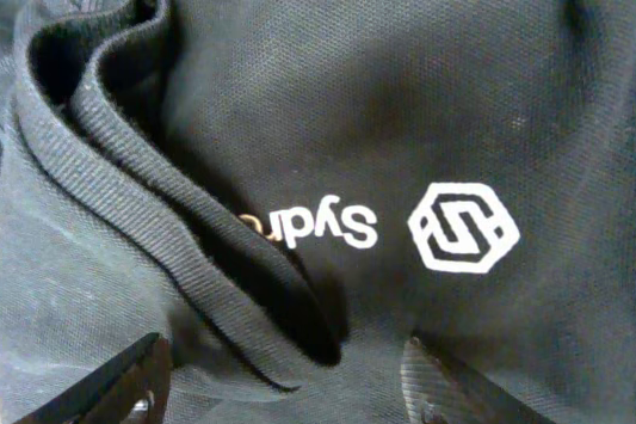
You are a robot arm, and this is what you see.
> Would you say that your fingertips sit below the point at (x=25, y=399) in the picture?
No.
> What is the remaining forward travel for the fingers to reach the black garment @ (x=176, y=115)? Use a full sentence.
In the gripper's forward direction, the gap from the tips to the black garment @ (x=176, y=115) measures 3 cm.
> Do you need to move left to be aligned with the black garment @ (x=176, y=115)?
Yes
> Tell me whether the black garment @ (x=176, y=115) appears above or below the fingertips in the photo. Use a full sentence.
In the photo, the black garment @ (x=176, y=115) is above the fingertips.
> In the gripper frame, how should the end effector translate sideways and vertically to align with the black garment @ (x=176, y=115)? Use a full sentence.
The alignment correction needed for the black garment @ (x=176, y=115) in the gripper frame is 3 cm to the left and 5 cm up.
